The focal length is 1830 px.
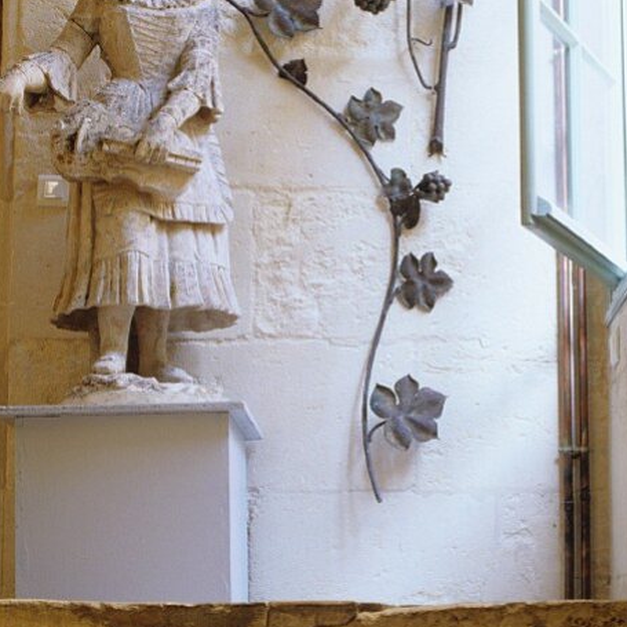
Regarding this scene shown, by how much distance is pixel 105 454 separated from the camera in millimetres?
4535

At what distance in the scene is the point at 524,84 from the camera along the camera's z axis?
383 centimetres

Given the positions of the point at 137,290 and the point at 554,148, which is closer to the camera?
the point at 554,148

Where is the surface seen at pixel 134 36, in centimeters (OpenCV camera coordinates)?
(-46, -71, 472)

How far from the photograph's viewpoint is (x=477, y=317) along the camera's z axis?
5.13m

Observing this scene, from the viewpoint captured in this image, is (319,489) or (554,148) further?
(319,489)

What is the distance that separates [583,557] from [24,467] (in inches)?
60.2

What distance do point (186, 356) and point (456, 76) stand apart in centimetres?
111

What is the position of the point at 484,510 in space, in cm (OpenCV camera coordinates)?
(47, 55, 504)

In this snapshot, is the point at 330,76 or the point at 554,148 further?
the point at 330,76

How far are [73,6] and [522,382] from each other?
1.67 metres

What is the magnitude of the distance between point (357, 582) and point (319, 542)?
0.15 metres

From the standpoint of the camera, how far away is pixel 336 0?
17.3ft

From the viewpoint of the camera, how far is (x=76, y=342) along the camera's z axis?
202 inches

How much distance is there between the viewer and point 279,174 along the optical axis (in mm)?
5182

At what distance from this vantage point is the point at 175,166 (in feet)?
15.2

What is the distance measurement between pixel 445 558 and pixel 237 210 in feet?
3.72

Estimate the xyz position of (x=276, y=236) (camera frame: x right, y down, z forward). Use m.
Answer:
(-0.10, -0.22, 5.16)

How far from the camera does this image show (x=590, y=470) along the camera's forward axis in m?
4.98

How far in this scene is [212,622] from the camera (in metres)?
2.51

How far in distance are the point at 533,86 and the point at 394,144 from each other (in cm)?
138
